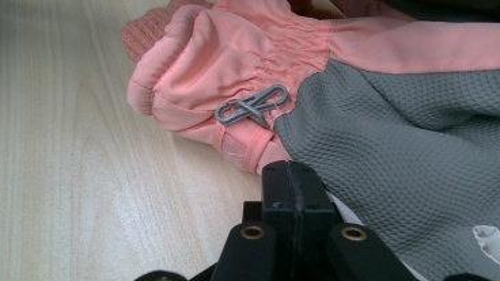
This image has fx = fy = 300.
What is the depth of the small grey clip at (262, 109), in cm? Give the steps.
Physical span ~ 2.5 cm
Edges: (223, 124), (287, 100)
Apparent span = sqrt((287 - 223)**2 + (124 - 100)**2) = 68 px
Distance from the camera = focal length * physical span / apparent span = 300 * 2.5 / 68 = 11.0 cm
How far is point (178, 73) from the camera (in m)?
0.11
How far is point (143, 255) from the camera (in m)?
0.12
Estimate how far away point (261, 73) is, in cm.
11.7
